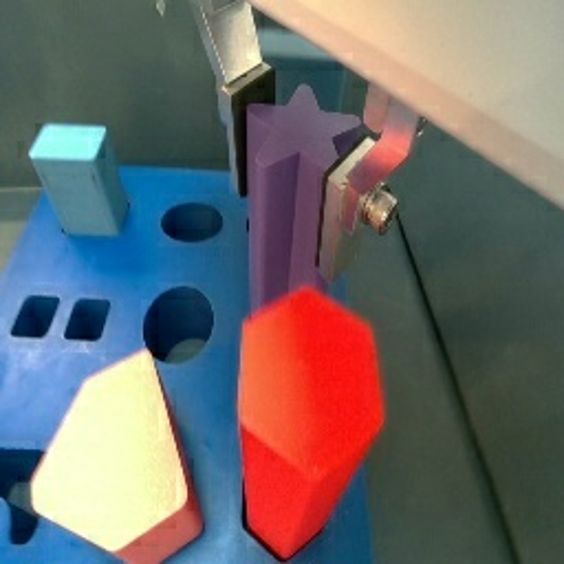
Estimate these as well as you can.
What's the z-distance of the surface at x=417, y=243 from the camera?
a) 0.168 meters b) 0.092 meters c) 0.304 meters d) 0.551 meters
c
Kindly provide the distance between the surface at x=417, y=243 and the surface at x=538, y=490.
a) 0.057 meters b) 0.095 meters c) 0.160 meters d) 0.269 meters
c
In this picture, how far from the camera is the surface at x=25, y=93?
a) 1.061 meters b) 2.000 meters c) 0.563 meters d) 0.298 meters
d
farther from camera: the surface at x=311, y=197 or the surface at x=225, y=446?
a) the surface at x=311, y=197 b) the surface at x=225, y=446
b
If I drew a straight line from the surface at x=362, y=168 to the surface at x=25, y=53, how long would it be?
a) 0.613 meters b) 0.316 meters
b
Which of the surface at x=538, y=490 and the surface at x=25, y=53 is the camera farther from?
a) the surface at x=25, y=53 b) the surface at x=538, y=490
a
